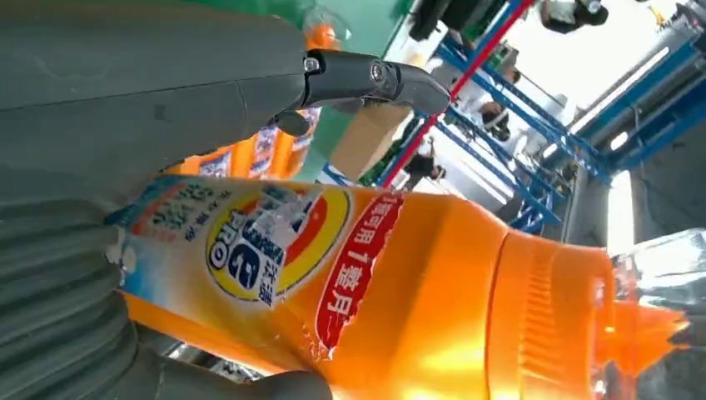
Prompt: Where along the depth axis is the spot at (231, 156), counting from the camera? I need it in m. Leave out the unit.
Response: 0.423

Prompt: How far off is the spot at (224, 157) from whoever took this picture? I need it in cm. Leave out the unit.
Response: 40.0

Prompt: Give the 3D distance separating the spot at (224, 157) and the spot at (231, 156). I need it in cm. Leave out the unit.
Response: 2.3

